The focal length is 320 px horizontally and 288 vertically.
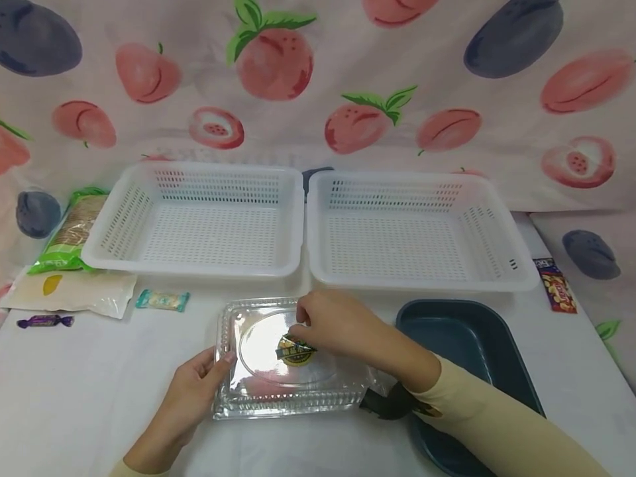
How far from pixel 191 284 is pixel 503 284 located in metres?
0.53

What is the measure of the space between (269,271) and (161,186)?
0.31 meters

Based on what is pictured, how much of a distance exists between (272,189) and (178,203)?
20.9 cm

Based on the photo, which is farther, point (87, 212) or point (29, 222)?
point (87, 212)

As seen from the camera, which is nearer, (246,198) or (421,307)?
(421,307)

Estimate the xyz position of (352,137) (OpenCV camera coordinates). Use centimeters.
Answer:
(5.6, -18.7, 54.1)

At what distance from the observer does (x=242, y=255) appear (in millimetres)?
609

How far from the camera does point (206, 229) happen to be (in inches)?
24.96

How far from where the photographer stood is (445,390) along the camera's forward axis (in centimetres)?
32.0

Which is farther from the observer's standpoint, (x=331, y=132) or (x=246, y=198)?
(x=246, y=198)

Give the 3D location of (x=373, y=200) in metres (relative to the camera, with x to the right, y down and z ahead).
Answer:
(0.111, -0.085, 0.663)

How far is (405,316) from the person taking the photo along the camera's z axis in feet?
1.97

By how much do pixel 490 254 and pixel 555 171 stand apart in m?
0.19

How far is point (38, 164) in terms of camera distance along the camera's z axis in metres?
0.51

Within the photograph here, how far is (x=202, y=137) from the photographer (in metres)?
0.55

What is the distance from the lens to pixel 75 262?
538mm

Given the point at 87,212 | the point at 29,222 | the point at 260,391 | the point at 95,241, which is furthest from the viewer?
the point at 87,212

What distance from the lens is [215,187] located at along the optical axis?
0.66 meters

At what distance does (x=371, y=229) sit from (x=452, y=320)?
23.5 cm

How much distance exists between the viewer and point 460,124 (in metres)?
0.54

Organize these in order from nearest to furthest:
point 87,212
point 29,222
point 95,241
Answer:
point 95,241
point 29,222
point 87,212

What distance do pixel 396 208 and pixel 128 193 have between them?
0.53 m

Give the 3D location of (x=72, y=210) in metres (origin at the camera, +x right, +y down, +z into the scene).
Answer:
(-0.500, -0.064, 0.599)
